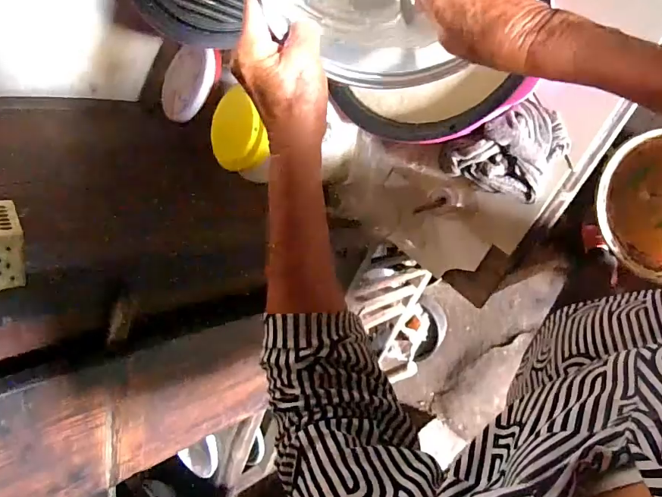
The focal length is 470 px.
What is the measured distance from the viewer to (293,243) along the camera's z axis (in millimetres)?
311

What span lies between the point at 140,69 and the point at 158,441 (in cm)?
59.7

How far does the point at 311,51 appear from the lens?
0.947 feet

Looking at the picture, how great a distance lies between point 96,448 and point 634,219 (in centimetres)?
107.4

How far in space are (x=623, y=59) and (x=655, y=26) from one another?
55.2 cm

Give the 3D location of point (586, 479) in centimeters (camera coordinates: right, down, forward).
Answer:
(11.7, 11.3, 17.9)

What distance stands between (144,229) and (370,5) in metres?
0.331

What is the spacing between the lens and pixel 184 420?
57.4cm

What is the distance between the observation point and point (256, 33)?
0.918 ft

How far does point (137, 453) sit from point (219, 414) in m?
0.145

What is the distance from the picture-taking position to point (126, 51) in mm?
691

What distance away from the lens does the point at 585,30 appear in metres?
0.220

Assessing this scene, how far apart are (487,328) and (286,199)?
113.1 cm

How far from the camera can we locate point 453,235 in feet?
2.093

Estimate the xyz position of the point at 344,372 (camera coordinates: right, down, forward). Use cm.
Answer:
(0.8, 9.0, 33.2)

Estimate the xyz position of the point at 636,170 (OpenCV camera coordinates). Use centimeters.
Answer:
(66.0, -18.5, 85.7)

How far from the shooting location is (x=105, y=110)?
0.715m

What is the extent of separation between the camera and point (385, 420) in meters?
0.333
